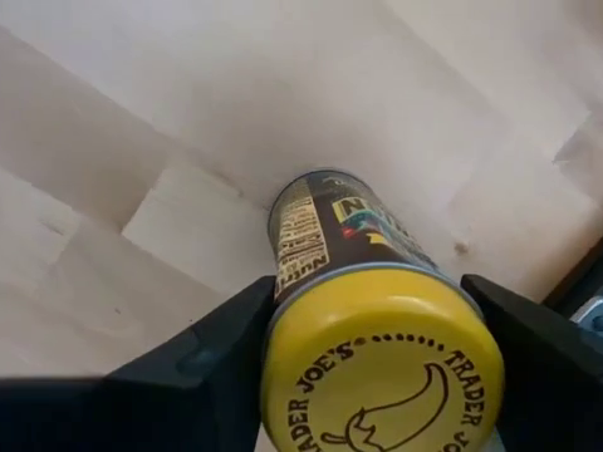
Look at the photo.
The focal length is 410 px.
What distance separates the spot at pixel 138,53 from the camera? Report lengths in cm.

About 16.1 cm.

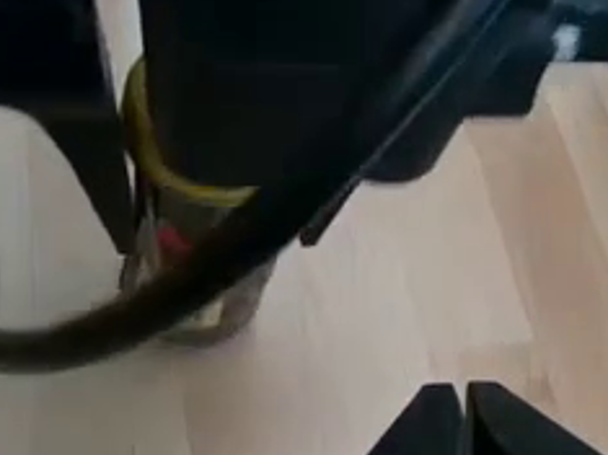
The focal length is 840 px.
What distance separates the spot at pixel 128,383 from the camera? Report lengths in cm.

About 28.6 cm.

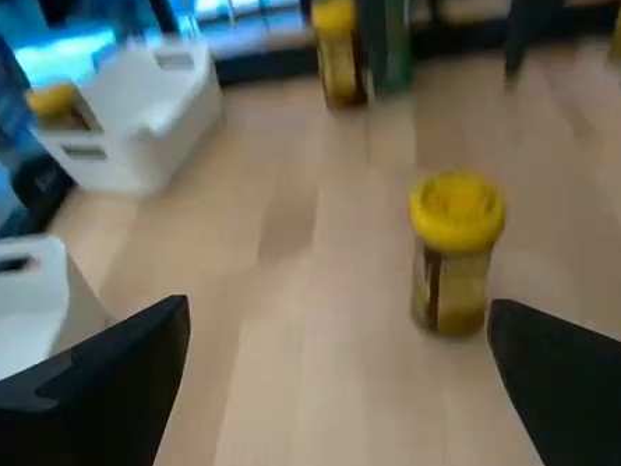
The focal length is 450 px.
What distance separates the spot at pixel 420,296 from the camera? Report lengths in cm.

About 28.9 cm.

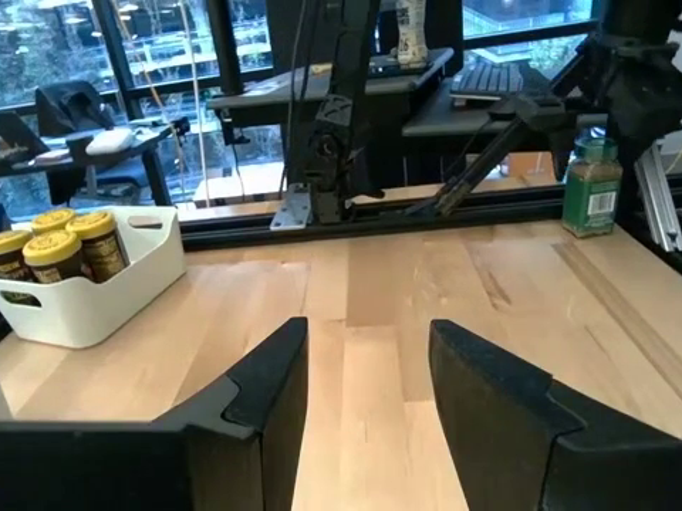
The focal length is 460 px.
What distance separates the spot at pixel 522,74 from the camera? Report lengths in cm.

About 103.9 cm.

